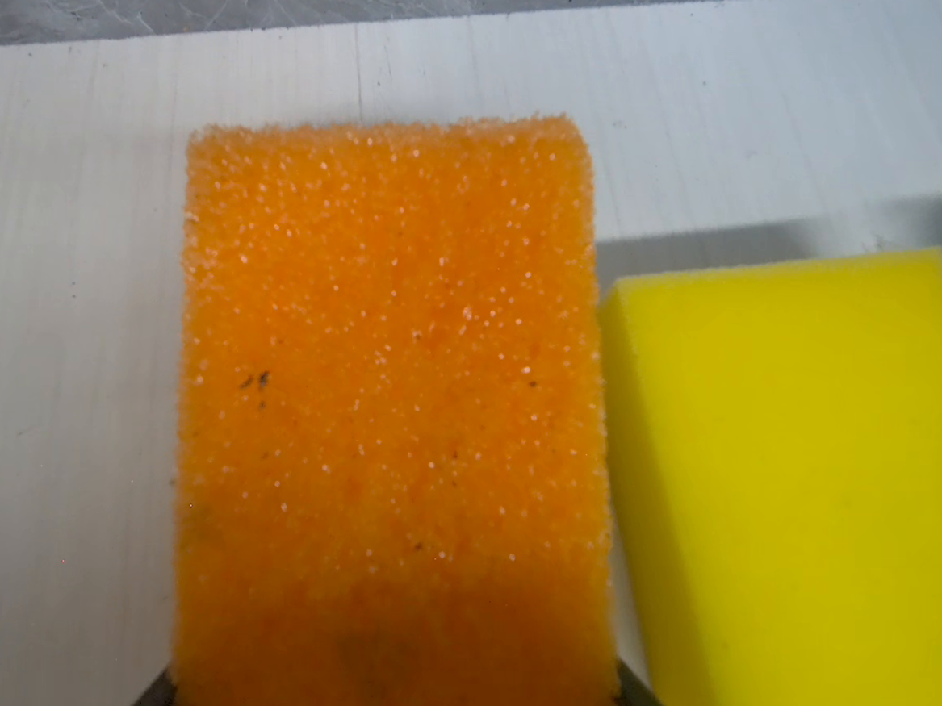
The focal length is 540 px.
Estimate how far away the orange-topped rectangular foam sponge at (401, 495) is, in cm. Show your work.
True size ≈ 6.4 cm
Edges: (177, 503), (607, 489)
Apparent size = √((607 − 177)² + (503 − 489)²) = 430 px
Distance from the camera = focal length × true size ÷ apparent size = 540 × 6.4 ÷ 430 = 8.0 cm
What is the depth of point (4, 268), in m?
0.144
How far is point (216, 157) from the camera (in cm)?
8.9
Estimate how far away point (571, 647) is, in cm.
7.8
